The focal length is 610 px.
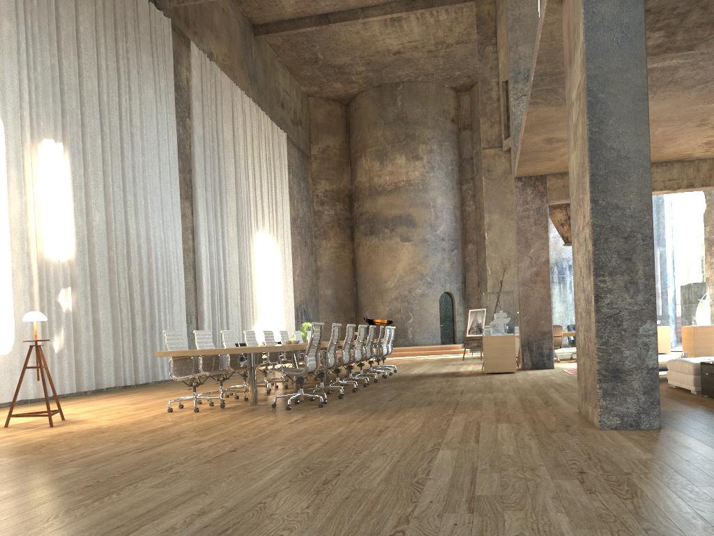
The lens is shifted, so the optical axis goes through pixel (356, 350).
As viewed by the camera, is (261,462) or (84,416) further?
(84,416)

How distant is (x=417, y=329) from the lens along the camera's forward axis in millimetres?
26217

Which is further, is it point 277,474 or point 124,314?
point 124,314

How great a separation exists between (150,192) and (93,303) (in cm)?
340

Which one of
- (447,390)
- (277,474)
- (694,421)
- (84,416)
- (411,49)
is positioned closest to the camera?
(277,474)

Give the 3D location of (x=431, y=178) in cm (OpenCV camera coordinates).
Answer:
(321, -738, 2622)

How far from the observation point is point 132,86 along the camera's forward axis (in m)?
13.0

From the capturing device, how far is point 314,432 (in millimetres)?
5374

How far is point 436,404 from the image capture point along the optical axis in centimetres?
705

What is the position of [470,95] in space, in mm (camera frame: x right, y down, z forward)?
(5054, -11364, 27335)

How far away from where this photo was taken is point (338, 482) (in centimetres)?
345

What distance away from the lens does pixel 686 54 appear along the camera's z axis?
6997 mm

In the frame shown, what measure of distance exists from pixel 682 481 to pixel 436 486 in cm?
124

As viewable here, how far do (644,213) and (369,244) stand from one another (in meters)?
22.7

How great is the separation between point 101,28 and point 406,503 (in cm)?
1258

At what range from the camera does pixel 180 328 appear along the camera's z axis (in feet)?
48.1

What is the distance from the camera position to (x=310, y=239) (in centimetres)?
2654

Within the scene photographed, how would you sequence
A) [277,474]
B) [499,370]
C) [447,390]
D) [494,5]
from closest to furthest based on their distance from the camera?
1. [277,474]
2. [447,390]
3. [499,370]
4. [494,5]

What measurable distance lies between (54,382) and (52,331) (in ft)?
2.81

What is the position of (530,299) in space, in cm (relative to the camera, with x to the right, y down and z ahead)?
(347, -104, 1226)

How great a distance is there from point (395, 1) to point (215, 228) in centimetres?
981

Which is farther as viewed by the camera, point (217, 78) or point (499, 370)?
point (217, 78)

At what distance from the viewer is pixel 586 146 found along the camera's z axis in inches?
188
